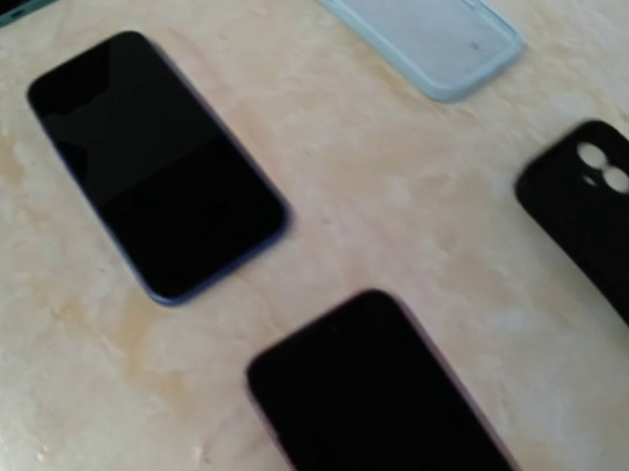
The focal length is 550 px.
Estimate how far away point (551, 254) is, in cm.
24.2
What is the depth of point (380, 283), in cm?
23.5
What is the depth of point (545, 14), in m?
0.310
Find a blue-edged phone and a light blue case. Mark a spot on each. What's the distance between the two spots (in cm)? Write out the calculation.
Blue-edged phone: pixel (187, 206), depth: about 24.2 cm
Light blue case: pixel (437, 33), depth: about 29.4 cm
Offset across the image: about 16.6 cm
Depth offset = 29.4 - 24.2 = 5.2 cm
Distance = sqrt(offset across the image^2 + depth offset^2) = sqrt(16.6^2 + 5.2^2) = 17.4 cm
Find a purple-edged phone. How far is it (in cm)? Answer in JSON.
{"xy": [372, 420], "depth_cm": 20.3}
